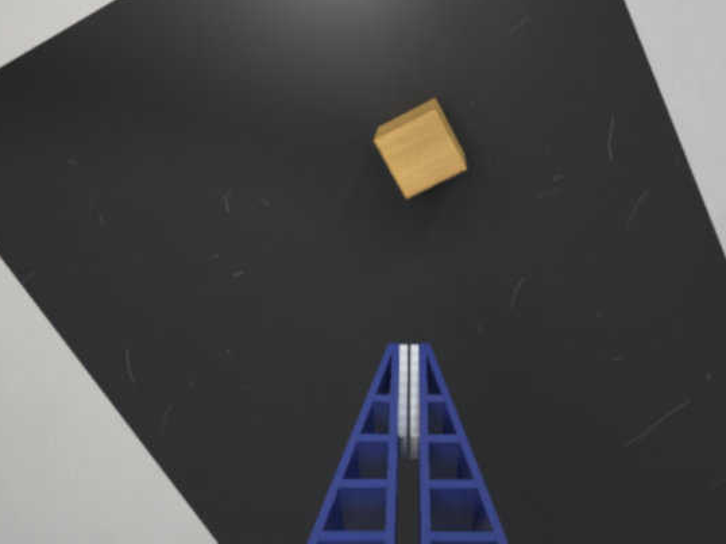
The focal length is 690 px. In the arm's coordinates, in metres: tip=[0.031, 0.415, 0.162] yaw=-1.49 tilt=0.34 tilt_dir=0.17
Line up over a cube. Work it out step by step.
Cube: pixel (420, 149)
Going straight down, the gripper lands at: (417, 227)
Error right in the picture ≈ 0.001 m
Error up in the picture ≈ 0.032 m
Picture right, in the arm's axes = (cos(yaw), sin(yaw)) = (cos(-1.49), sin(-1.49)) = (0.081, -0.997)
Picture up, in the arm's axes = (-sin(yaw), cos(yaw)) = (0.997, 0.081)
Move = error right × picture right + error up × picture up = 0.001 × (0.081, -0.997) + 0.032 × (0.997, 0.081) = (0.032, 0.002) m
Target = tip + move = (0.031, 0.415) + (0.032, 0.002) = (0.063, 0.417) m
Distance to move = √(0.032² + 0.002²) = 0.032 m
Lined up to begin with (within 0.02 m)? 0.032 ≥ 0.02, so no
